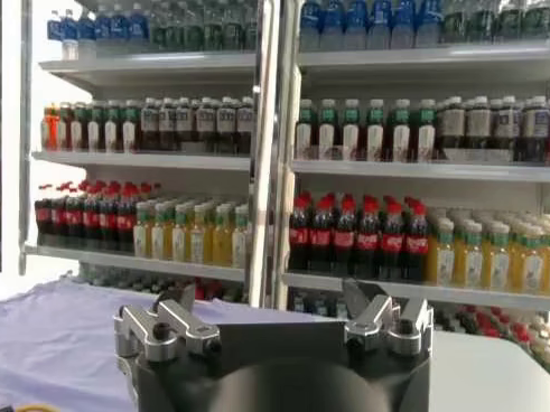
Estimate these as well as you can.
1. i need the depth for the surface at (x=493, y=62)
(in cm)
I'd say 78.1 cm.
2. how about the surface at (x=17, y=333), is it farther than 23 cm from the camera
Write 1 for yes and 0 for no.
1
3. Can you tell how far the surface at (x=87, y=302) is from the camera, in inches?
Close to 19.5 in.
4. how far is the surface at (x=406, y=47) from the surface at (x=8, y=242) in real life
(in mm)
Estimated: 2268 mm.
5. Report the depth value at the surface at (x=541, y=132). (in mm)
That's 776 mm.
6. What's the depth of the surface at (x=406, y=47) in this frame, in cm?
Around 85.2 cm.
